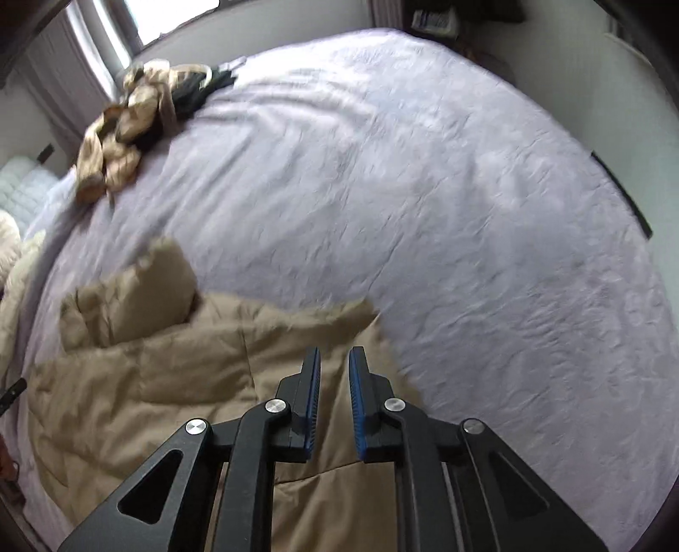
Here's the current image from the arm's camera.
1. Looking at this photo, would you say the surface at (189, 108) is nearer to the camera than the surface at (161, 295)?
No
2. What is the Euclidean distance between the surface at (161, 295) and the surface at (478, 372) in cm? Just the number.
25.7
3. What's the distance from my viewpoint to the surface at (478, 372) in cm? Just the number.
16.5
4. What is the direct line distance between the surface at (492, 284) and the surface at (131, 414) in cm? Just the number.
29.8
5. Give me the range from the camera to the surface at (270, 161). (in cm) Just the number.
31.7
